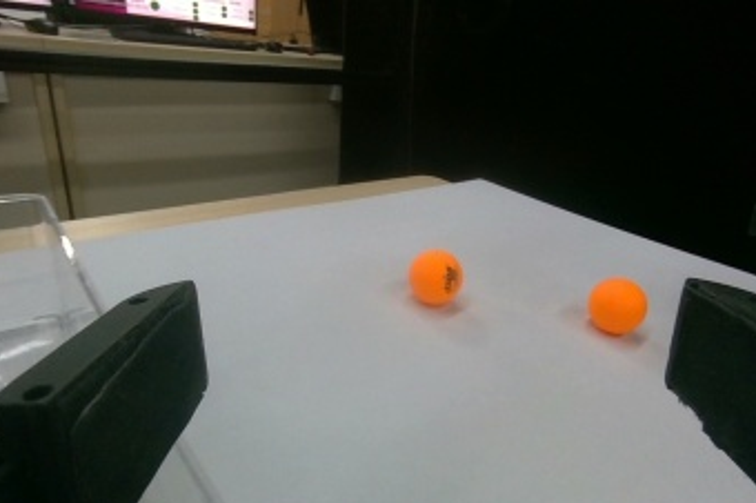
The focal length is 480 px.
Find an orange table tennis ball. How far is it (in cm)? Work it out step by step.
Location: (434, 268)
Edge pixels: (436, 250), (436, 306)
Size in the image = 306 - 250 = 56 px
True size ~ 4.0 cm
Distance from the camera = focal length * true size / size in the image = 480 * 4.0 / 56 = 34.3 cm
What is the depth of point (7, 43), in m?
1.138
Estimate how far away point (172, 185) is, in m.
1.543
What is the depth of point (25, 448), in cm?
5.3
